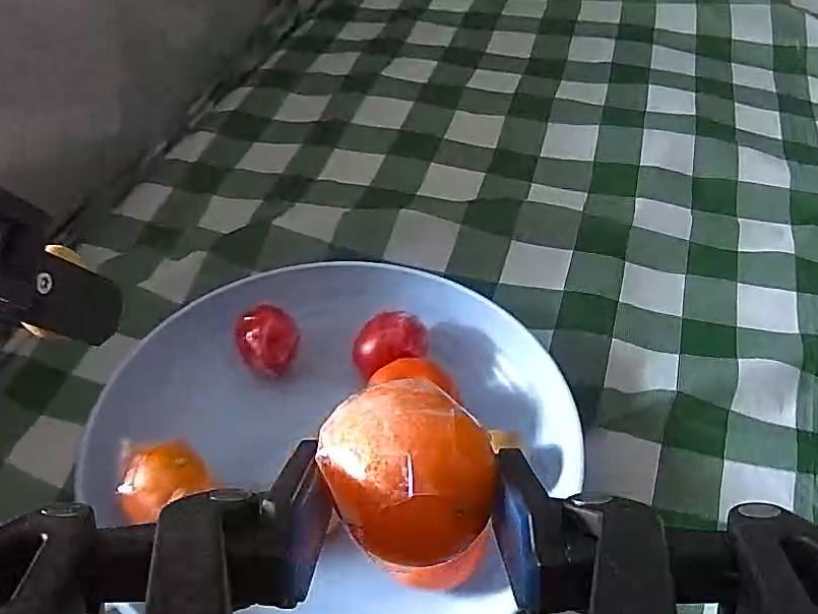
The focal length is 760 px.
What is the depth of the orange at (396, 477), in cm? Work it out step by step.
Real size ≈ 2.7 cm
Edges: (336, 504), (488, 437)
Size in the image = sqrt((488 - 336)^2 + (504 - 437)^2) = 166 px
Depth = focal length * real size / size in the image = 760 * 2.7 / 166 = 12.4 cm
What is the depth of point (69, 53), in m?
0.371
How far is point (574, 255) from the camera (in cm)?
38.6
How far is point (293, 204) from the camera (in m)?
0.418
